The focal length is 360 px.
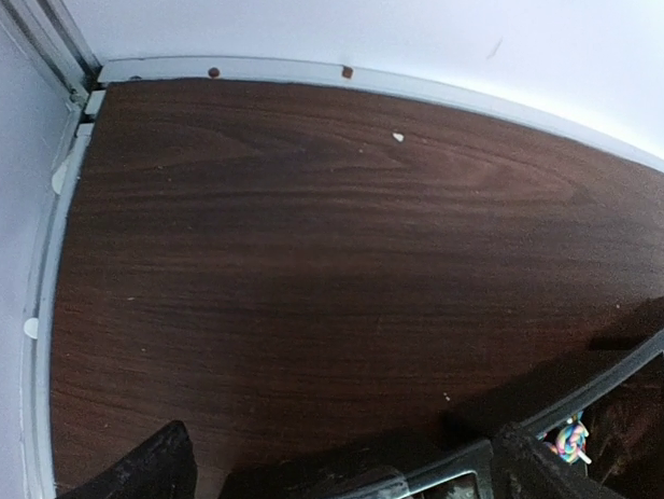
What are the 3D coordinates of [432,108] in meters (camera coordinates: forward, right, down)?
(0.226, 0.067, -0.095)

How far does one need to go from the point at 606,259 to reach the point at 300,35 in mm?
272

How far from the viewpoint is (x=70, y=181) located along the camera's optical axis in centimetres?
20.0

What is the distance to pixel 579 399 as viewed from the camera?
0.114 m

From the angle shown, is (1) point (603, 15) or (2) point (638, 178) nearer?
(1) point (603, 15)

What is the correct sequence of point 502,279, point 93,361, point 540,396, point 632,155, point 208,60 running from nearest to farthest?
point 540,396
point 93,361
point 502,279
point 208,60
point 632,155

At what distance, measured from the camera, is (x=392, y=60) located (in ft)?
0.758

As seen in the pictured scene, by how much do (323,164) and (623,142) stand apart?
0.937ft

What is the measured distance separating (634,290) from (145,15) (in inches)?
16.23

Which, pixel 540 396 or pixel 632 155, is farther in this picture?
pixel 632 155

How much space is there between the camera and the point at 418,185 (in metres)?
0.211

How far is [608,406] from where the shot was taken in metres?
0.176

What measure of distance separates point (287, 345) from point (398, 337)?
59mm

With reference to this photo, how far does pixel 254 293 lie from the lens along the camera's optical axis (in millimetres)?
186

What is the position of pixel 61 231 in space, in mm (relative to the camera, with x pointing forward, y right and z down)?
(184, -169, -13)

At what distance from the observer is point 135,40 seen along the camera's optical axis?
209 millimetres

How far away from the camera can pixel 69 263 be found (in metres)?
0.177

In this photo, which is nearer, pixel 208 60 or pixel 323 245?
pixel 323 245

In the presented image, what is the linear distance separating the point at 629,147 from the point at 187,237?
37.6 centimetres

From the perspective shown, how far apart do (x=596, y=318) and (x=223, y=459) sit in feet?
0.847

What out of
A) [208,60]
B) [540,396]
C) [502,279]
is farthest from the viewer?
[208,60]

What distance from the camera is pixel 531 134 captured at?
0.234 meters

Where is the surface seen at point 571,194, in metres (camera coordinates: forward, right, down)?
(0.227, 0.178, -0.042)
